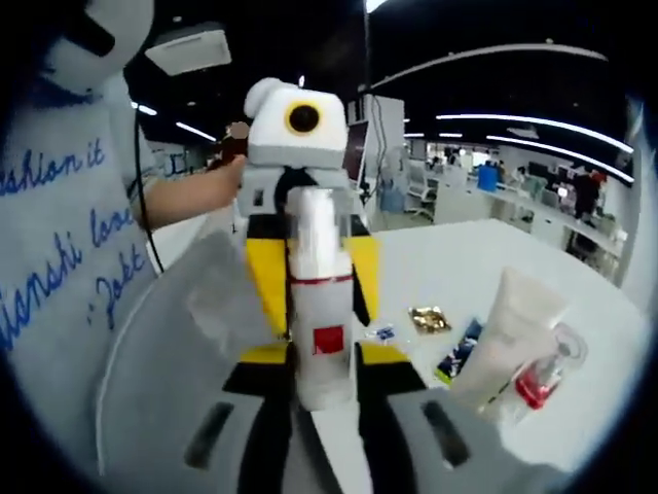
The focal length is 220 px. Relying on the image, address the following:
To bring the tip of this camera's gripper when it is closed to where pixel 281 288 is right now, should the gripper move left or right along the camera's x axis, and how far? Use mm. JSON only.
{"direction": "left", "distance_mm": 32}

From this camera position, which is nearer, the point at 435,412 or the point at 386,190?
the point at 435,412

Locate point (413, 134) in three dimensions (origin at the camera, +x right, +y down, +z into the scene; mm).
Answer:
(2305, -2959, 4839)

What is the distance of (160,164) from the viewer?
3730 mm

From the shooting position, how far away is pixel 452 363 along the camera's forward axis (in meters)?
0.23

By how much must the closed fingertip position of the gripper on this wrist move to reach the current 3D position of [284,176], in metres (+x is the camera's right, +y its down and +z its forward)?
(-0.045, -0.110, 0.034)

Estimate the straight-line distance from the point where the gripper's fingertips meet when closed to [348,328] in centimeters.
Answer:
3.5

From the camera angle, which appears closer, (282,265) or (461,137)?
(282,265)

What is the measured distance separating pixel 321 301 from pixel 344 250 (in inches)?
0.95

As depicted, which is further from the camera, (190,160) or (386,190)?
(190,160)

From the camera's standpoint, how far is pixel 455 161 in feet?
13.57

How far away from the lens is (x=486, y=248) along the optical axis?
58.4 centimetres

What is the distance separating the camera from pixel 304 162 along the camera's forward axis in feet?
0.53

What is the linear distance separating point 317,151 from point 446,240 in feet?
2.14

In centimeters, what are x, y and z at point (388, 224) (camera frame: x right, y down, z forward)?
(87.9, -30.4, 300.3)

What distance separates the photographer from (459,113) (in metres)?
3.73

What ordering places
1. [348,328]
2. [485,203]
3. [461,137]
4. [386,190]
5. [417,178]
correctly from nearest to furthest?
[348,328]
[485,203]
[417,178]
[386,190]
[461,137]

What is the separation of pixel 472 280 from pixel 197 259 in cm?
54.3

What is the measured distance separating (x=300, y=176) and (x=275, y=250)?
0.09 metres

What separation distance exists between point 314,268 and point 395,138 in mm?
4730

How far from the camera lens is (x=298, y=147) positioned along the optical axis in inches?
5.91

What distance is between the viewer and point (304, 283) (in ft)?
0.30

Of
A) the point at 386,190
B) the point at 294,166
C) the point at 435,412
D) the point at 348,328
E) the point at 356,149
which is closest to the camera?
the point at 435,412

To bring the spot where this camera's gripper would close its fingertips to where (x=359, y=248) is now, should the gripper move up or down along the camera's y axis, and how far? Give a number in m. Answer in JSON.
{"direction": "up", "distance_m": 0.054}

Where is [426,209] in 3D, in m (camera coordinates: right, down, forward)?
(1.646, -0.607, 3.280)

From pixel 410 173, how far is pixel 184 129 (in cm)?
539.2

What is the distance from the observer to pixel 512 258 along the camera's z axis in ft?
1.66
